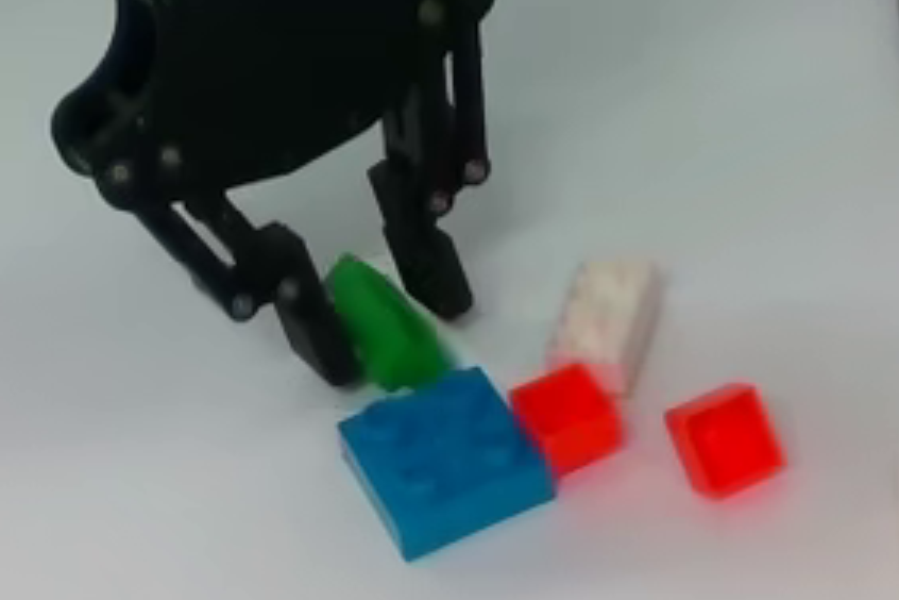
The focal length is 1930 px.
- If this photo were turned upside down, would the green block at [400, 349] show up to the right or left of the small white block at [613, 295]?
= right
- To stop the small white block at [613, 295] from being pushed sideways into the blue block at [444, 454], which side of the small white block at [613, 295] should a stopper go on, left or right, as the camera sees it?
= left
